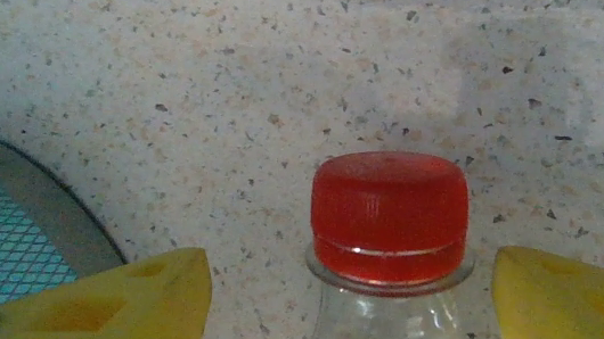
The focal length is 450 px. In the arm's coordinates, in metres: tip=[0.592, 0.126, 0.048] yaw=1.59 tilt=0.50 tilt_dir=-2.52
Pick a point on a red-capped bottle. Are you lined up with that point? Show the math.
Red-capped bottle: pixel (389, 209)
Spot straight below the gripper: (350, 268)
Error right in the image ≈ 0.012 m
Error up in the image ≈ 0.018 m
Image right, in the arm's axes = (cos(yaw), sin(yaw)) = (cos(1.59), sin(1.59)) = (-0.019, 1.000)
Image up, in the arm's axes = (-sin(yaw), cos(yaw)) = (-1.000, -0.019)
Move = error right × image right + error up × image up = 0.012 × (-0.019, 1.000) + 0.018 × (-1.000, -0.019) = (-0.018, 0.012) m
Target = tip + move = (0.592, 0.126) + (-0.018, 0.012) = (0.574, 0.138) m
Length of the move = √((-0.018)² + 0.012²) = 0.022 m
Lined up (within 0.02 m)? 0.022 ≥ 0.02, so no
